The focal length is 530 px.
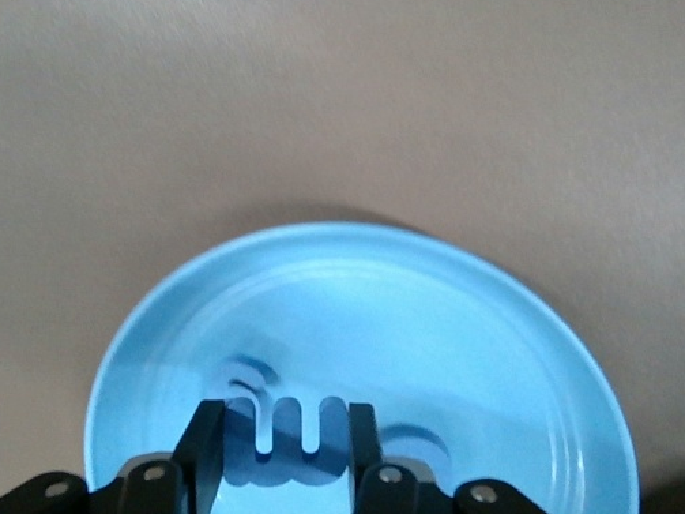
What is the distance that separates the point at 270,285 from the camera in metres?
0.188

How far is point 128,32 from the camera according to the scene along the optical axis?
18.4 centimetres

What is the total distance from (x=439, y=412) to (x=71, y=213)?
15.9cm

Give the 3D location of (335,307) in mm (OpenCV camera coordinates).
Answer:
(-3, 18, 189)

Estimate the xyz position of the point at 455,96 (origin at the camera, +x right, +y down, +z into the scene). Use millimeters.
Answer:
(37, -53, 174)

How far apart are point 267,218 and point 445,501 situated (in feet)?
0.368

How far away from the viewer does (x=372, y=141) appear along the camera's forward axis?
18.1 cm

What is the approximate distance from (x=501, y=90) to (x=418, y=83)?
27 millimetres

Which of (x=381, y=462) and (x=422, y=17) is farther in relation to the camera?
(x=422, y=17)

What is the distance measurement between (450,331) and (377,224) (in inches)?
1.77

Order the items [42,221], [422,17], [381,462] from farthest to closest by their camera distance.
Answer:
[42,221] → [422,17] → [381,462]

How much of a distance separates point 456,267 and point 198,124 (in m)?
0.104

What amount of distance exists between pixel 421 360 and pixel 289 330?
0.049 metres

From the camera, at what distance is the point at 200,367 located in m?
0.198

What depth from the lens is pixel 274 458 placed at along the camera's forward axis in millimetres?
149

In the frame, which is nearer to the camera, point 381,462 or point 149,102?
point 381,462

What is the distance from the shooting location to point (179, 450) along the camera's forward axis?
129 mm

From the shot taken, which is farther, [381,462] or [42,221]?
[42,221]

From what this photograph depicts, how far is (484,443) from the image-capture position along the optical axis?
19.2cm

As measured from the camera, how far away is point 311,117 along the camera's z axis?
0.596ft

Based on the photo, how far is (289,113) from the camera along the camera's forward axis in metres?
0.182

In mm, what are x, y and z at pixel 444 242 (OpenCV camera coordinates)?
(35, -5, 185)

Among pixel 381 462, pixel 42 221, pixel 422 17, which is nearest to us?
pixel 381 462
